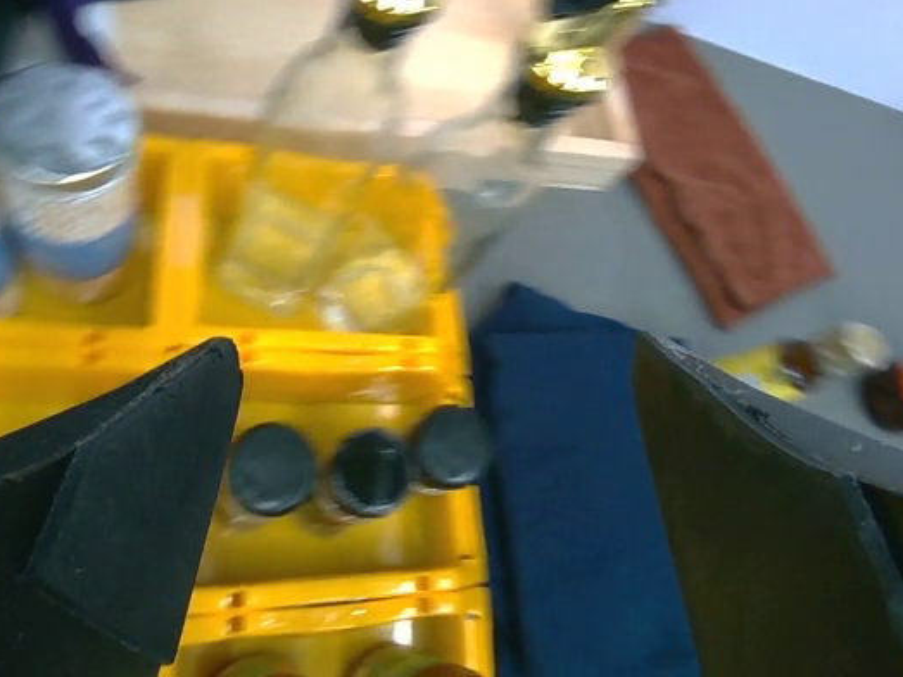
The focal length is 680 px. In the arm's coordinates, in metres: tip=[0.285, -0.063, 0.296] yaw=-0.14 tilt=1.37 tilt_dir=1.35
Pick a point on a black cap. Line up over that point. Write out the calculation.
Black cap: pixel (271, 468)
Going straight down, the gripper lands at: (283, 478)
Gap right in the picture ~ -0.006 m
Gap up in the picture ~ 0.003 m
Picture right, in the arm's axes = (cos(yaw), sin(yaw)) = (cos(-0.14), sin(-0.14)) = (0.990, -0.140)
Picture up, in the arm's axes = (-sin(yaw), cos(yaw)) = (0.140, 0.990)
Move = gap right * picture right + gap up * picture up = -0.006 * (0.990, -0.140) + 0.003 * (0.140, 0.990) = (-0.006, 0.004) m
Goal = tip + move = (0.285, -0.063) + (-0.006, 0.004) = (0.279, -0.059) m
Length of the move = sqrt((-0.006)**2 + 0.004**2) = 0.007 m
Lined up before the move (within 0.02 m)? 0.007 < 0.02, so yes
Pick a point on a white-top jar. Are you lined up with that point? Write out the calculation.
White-top jar: pixel (61, 120)
Going straight down, the gripper lands at: (283, 478)
Gap right in the picture ~ -0.114 m
Gap up in the picture ~ 0.124 m
Picture right, in the arm's axes = (cos(yaw), sin(yaw)) = (cos(-0.14), sin(-0.14)) = (0.990, -0.140)
Picture up, in the arm's axes = (-sin(yaw), cos(yaw)) = (0.140, 0.990)
Move = gap right * picture right + gap up * picture up = -0.114 * (0.990, -0.140) + 0.124 * (0.140, 0.990) = (-0.096, 0.139) m
Goal = tip + move = (0.285, -0.063) + (-0.096, 0.139) = (0.189, 0.076) m
Length of the move = sqrt((-0.096)**2 + 0.139**2) = 0.169 m
Lined up (within 0.02 m)? 0.169 >= 0.02, so no
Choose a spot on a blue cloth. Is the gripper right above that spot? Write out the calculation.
Blue cloth: pixel (586, 591)
Going straight down, the gripper lands at: (283, 478)
Gap right in the picture ~ 0.195 m
Gap up in the picture ~ -0.040 m
Picture right, in the arm's axes = (cos(yaw), sin(yaw)) = (cos(-0.14), sin(-0.14)) = (0.990, -0.140)
Picture up, in the arm's axes = (-sin(yaw), cos(yaw)) = (0.140, 0.990)
Move = gap right * picture right + gap up * picture up = 0.195 * (0.990, -0.140) + (-0.040) * (0.140, 0.990) = (0.187, -0.067) m
Goal = tip + move = (0.285, -0.063) + (0.187, -0.067) = (0.472, -0.130) m
Length of the move = sqrt(0.187**2 + (-0.067)**2) = 0.199 m
Lined up (within 0.02 m)? 0.199 >= 0.02, so no
